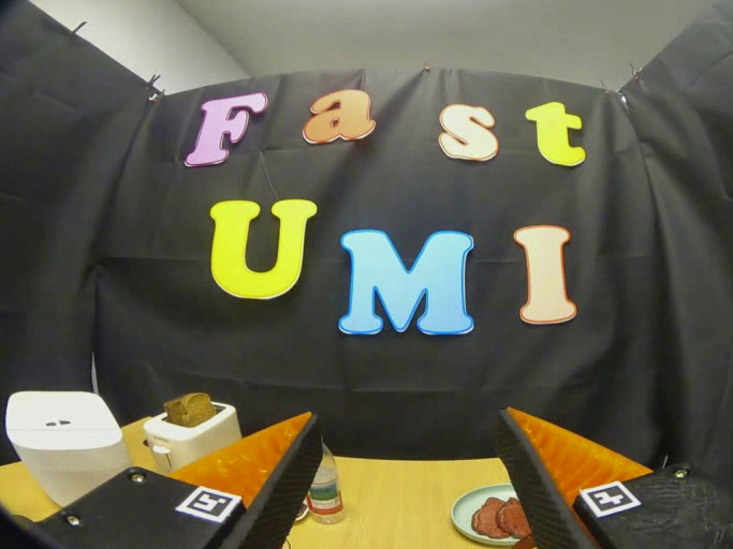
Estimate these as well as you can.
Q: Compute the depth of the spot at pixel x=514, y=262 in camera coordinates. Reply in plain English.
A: Roughly 85.4cm from the viewpoint.
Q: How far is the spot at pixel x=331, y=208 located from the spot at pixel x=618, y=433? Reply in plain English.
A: Roughly 109.3cm.
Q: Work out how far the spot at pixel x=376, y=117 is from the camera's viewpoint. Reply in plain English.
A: Its depth is about 97.9cm.
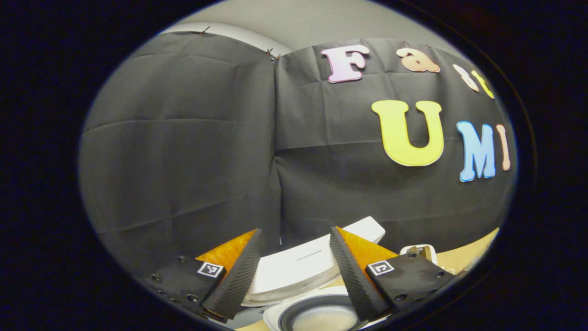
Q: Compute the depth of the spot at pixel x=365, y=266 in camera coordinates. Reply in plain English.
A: Roughly 7.0cm from the viewpoint.
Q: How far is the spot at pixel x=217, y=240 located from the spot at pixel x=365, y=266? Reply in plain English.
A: Roughly 65.6cm.
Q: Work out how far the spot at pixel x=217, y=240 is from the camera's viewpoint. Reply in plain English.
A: Its depth is about 50.8cm.
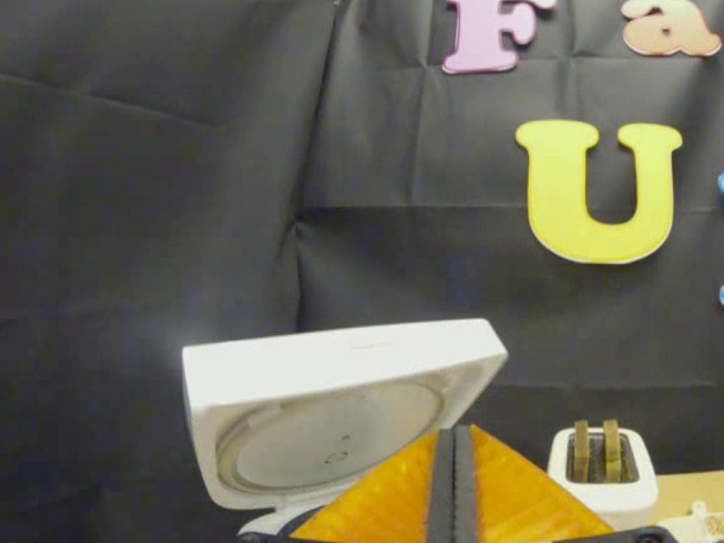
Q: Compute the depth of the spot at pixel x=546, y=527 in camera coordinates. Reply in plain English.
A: Roughly 7.3cm from the viewpoint.
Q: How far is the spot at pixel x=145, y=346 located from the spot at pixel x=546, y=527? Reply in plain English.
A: Roughly 77.1cm.
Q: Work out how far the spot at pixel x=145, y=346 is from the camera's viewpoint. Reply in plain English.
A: Its depth is about 68.7cm.
